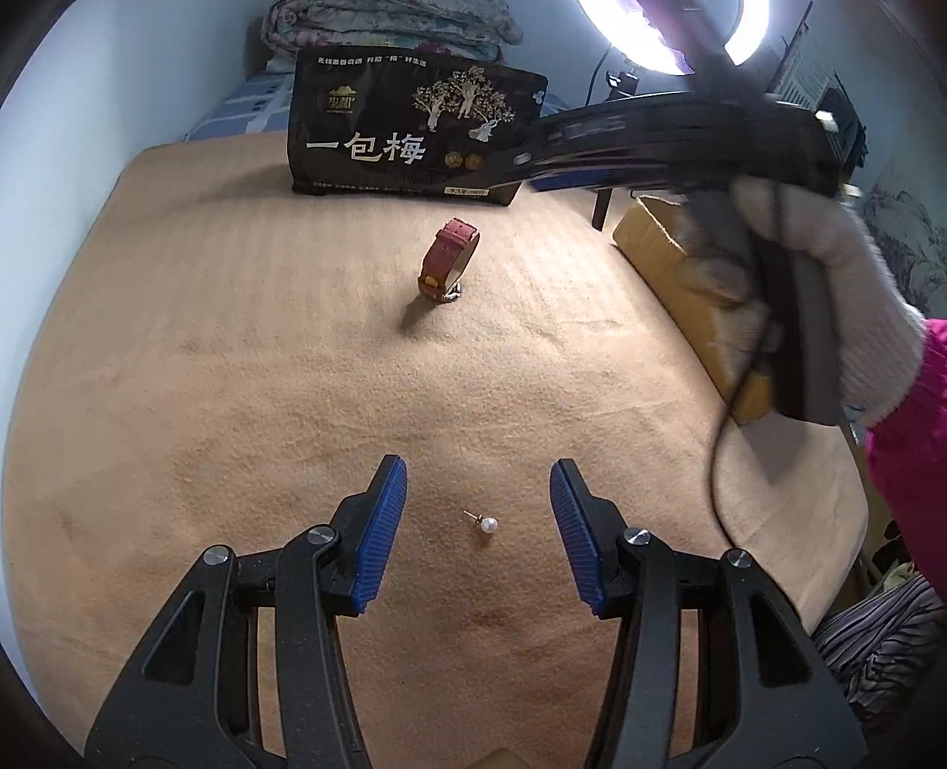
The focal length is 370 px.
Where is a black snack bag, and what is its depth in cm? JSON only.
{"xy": [415, 136], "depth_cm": 28.6}
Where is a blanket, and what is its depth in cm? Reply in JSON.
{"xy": [237, 355], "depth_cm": 18.9}
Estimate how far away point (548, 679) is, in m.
0.136
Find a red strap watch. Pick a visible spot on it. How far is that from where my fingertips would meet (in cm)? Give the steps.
Where the fingertips would meet: at (474, 468), depth ≈ 13.1 cm
Red strap watch: at (448, 261), depth ≈ 22.2 cm
Forward = object depth − fingertip depth = 22.2 − 13.1 = 9.1 cm
Right of the fingertips ≈ -1.6 cm
Down from the fingertips ≈ -10.5 cm
Total distance = √(forward² + right² + down²) = √(9.1² + (-1.6)² + (-10.5)²) = 14.0 cm
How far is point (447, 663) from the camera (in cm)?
13.3
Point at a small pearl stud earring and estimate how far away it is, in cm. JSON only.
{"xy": [487, 524], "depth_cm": 17.4}
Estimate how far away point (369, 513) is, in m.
0.085
